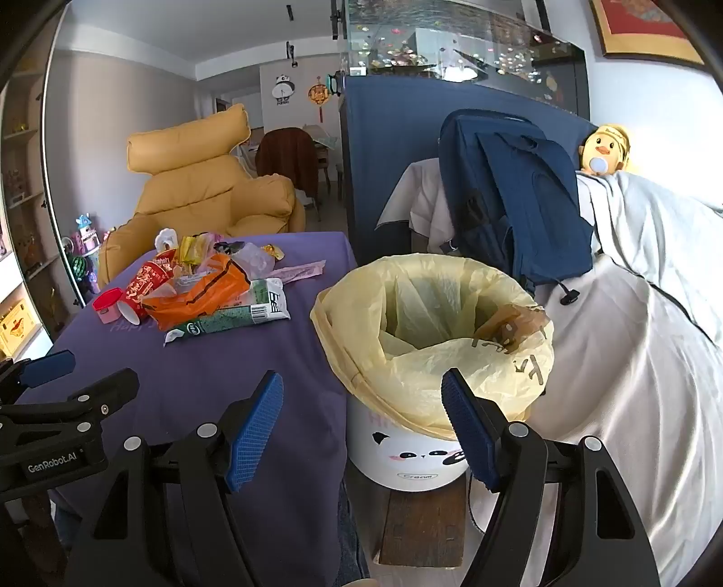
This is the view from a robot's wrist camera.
Q1. At what distance from the camera does the blue backpack seen at (x=511, y=203) appear?
A. 27.5 centimeters
B. 39.2 centimeters
C. 55.9 centimeters
A1. B

Q2. which is deeper the orange bag seen at (x=199, y=294) or the dark blue cabinet seen at (x=393, y=158)
A. the dark blue cabinet
B. the orange bag
A2. A

Q3. Which is nearer to us in this shot, the yellow bag seen at (x=434, y=325) or the white bin seen at (x=407, y=456)?
A. the white bin
B. the yellow bag
A3. A

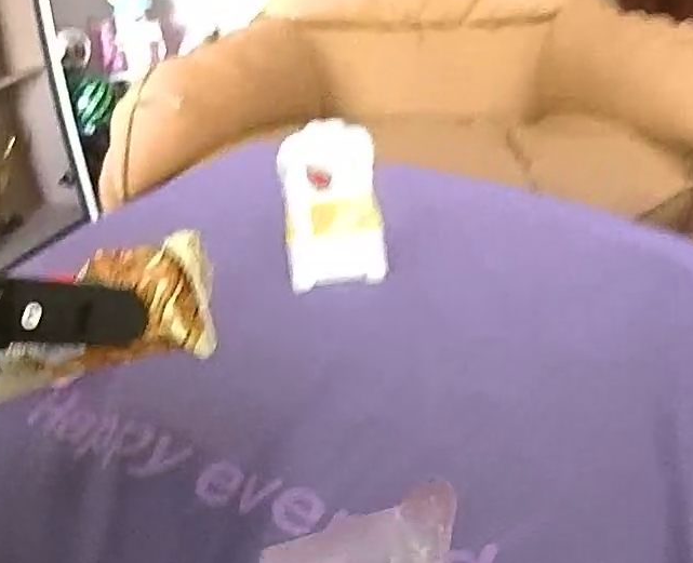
Q4. At what distance from the camera does the point at (x=107, y=259) appear?
A. 22.0 centimeters
B. 46.8 centimeters
A4. A

Q5. which is deeper the point at (x=577, y=90) or the point at (x=647, y=559)
A. the point at (x=577, y=90)
B. the point at (x=647, y=559)
A5. A

Q6. Which is nearer to us in this shot, the point at (x=584, y=561) or the point at (x=71, y=283)?
A. the point at (x=71, y=283)
B. the point at (x=584, y=561)
A6. A

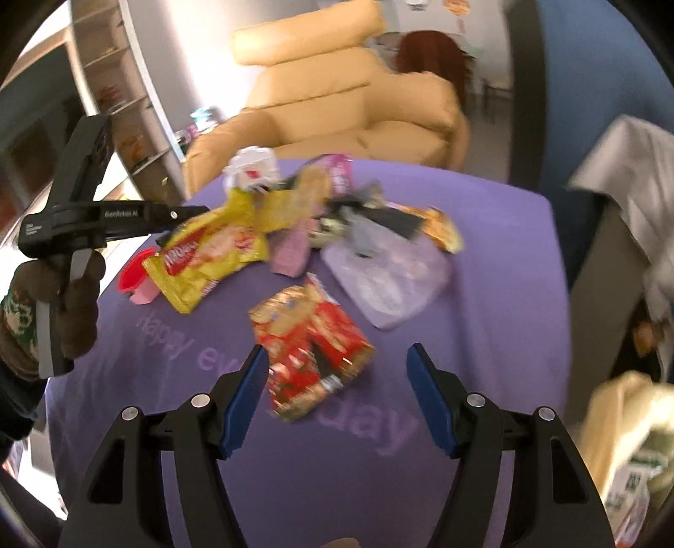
Q7. At what distance from the camera does the red snack wrapper seen at (x=311, y=342) appear?
A. 5.3 centimeters
B. 8.8 centimeters
C. 14.7 centimeters
A7. C

Q8. which is deeper the point at (x=242, y=79) or the orange wrapper seen at (x=442, y=229)
A. the orange wrapper seen at (x=442, y=229)
B. the point at (x=242, y=79)
A8. B

Q9. Which is nearer to us in this shot, the pink wrapper seen at (x=291, y=252) or the point at (x=397, y=69)?
A. the point at (x=397, y=69)
B. the pink wrapper seen at (x=291, y=252)
A9. B

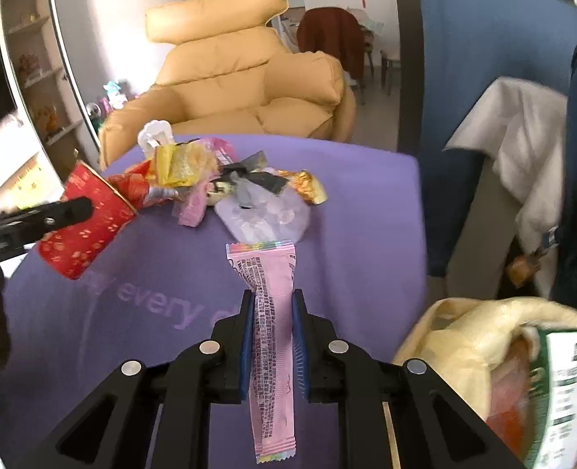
Q10. At what distance from the camera does the pink sachet seen at (x=273, y=354) appear?
A. 10.7 centimeters
B. 40.7 centimeters
C. 20.9 centimeters
A10. A

Q11. which is deeper the point at (x=352, y=127) or the point at (x=331, y=248)
A. the point at (x=352, y=127)
B. the point at (x=331, y=248)
A11. A

Q12. Which is nearer to us in this shot, the point at (x=443, y=255) or the point at (x=250, y=159)?
A. the point at (x=443, y=255)
B. the point at (x=250, y=159)
A12. B

